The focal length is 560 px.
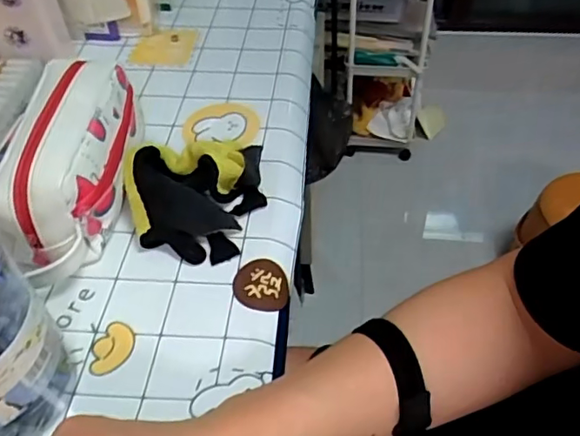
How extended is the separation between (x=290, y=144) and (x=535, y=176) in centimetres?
148.9

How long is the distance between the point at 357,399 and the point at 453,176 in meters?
1.541

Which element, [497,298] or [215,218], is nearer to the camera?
[497,298]

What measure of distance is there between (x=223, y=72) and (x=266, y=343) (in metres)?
0.362

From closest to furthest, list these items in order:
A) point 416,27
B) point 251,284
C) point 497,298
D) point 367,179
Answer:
point 497,298 < point 251,284 < point 416,27 < point 367,179

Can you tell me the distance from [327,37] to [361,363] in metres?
1.257

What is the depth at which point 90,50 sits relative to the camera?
2.304 feet

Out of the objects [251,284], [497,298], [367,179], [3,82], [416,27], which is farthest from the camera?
[367,179]

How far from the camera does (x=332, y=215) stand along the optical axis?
5.669 ft

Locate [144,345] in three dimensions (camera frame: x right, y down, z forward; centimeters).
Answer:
(-10.8, 9.5, 42.3)

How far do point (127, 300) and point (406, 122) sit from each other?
1343 millimetres

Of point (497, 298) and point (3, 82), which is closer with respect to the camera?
point (497, 298)

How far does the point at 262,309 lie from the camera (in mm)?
443

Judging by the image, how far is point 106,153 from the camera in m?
0.469

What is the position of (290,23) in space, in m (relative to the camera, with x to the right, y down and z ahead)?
(0.002, -0.257, 0.734)

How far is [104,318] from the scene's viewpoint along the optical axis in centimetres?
43.9

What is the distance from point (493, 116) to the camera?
1.826 m

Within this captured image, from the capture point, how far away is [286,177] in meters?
0.546

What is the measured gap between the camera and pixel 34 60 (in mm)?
607

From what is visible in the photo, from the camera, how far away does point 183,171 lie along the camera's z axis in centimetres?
52.4

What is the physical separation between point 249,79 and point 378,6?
41.31 inches

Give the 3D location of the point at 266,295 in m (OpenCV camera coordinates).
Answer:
(-0.019, 0.063, 0.452)
